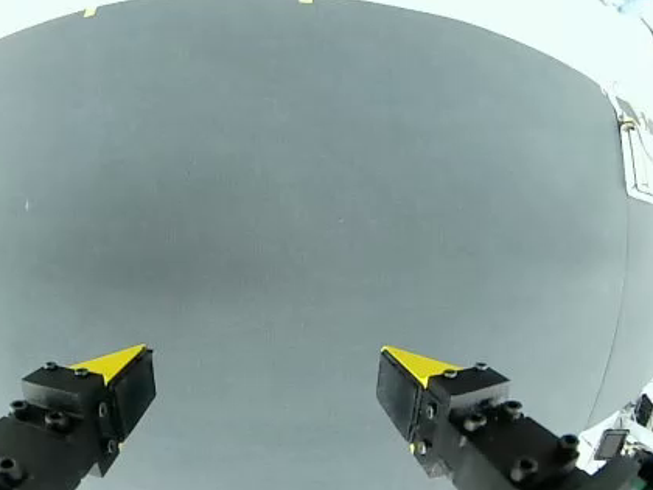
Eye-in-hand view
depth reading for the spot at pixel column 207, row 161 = 29.3 centimetres
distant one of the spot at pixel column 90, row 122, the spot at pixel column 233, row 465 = the spot at pixel column 233, row 465
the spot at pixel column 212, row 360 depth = 30.3 centimetres
